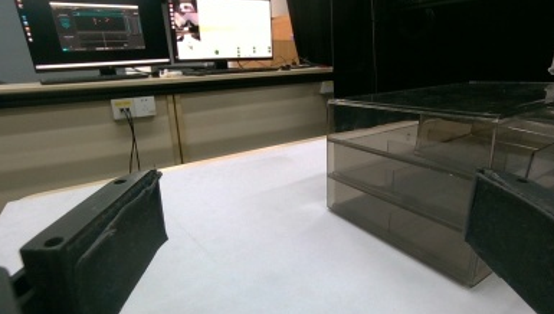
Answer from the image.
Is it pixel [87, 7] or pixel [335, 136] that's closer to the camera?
pixel [335, 136]
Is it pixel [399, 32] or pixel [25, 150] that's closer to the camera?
pixel [25, 150]
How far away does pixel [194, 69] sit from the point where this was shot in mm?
1425
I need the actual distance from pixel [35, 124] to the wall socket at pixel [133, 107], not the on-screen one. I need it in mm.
301
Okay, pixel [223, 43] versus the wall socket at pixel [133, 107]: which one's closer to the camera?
wall socket at pixel [133, 107]
